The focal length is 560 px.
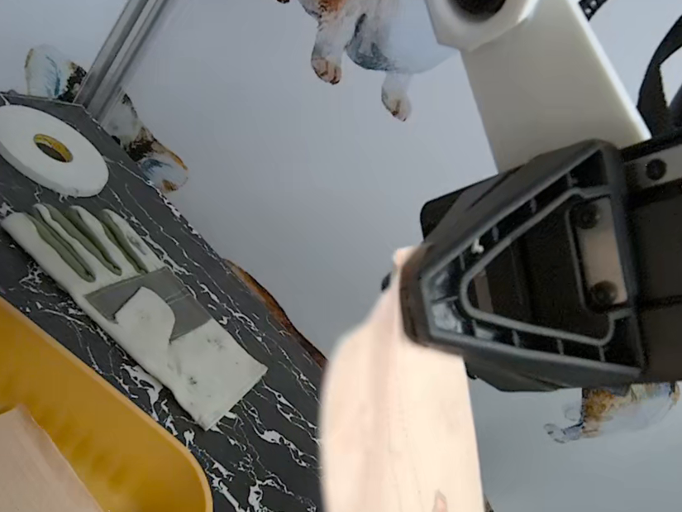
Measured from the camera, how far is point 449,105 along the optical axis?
67.6 centimetres

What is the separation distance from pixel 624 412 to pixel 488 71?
59.9cm

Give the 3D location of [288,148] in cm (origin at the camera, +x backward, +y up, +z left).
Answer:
(-74.6, 12.5, 6.5)

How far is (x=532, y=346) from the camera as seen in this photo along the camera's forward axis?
0.448 feet

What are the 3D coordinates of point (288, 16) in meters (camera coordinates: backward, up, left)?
(-0.725, 0.268, 0.061)

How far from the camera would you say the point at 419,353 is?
0.114 meters

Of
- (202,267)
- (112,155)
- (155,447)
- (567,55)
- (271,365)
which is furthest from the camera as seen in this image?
(112,155)

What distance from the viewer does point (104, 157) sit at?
716mm

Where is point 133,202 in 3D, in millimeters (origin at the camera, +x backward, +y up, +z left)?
(-686, 54, 244)

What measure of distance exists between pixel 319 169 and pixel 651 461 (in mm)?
538

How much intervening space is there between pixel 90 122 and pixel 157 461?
1.718ft

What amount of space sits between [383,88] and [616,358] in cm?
59.2

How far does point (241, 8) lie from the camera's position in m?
0.742

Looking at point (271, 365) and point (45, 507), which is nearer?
point (45, 507)

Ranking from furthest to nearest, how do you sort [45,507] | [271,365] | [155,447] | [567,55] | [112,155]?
[112,155] > [271,365] > [155,447] > [45,507] > [567,55]

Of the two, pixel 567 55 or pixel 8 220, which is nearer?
pixel 567 55

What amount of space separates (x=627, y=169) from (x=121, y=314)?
0.465 metres

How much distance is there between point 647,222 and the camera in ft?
0.507

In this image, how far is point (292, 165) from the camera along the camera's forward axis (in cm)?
74.8

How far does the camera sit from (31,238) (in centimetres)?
51.3

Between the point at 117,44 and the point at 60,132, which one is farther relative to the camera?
the point at 117,44

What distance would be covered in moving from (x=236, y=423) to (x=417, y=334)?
457mm

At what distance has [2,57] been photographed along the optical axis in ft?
2.210
